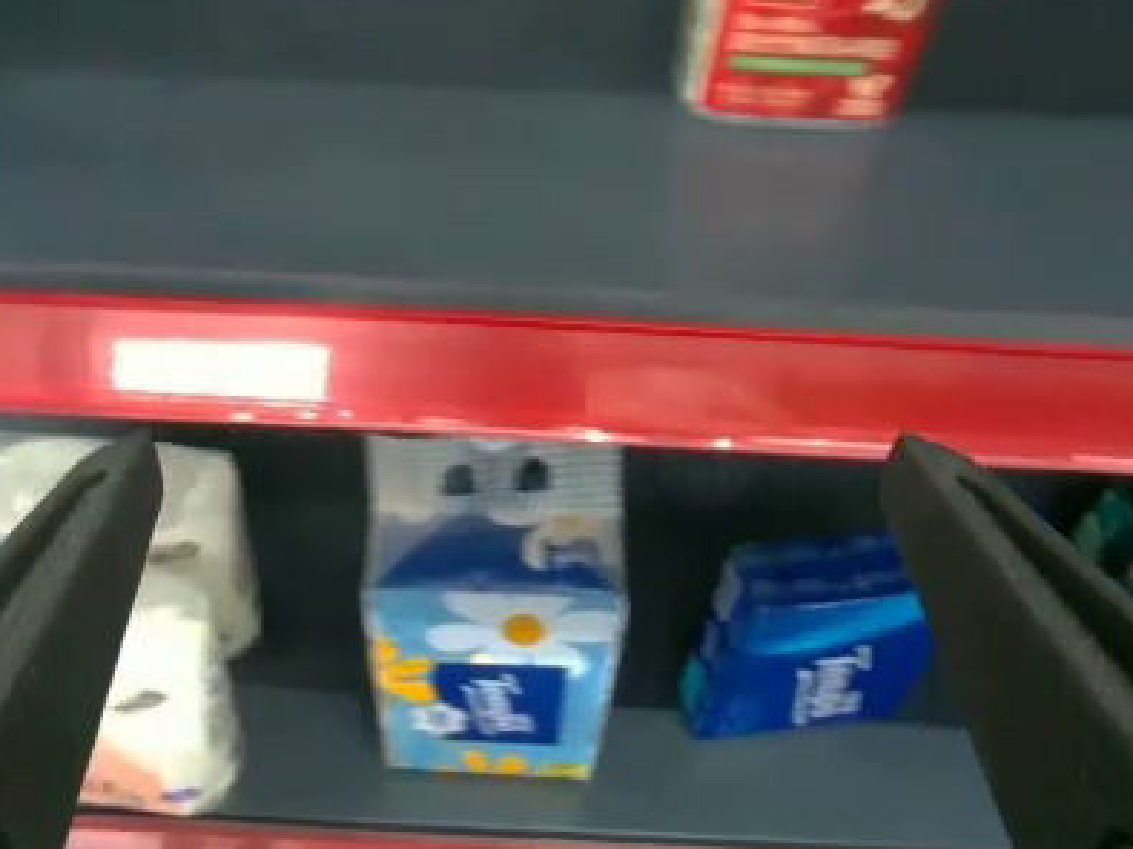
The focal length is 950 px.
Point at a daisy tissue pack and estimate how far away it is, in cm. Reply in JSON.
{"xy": [494, 569], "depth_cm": 49.4}
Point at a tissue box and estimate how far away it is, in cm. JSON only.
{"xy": [813, 655], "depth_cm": 58.5}
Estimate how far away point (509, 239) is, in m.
0.317
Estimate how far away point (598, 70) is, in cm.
40.7
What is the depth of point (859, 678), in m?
0.615
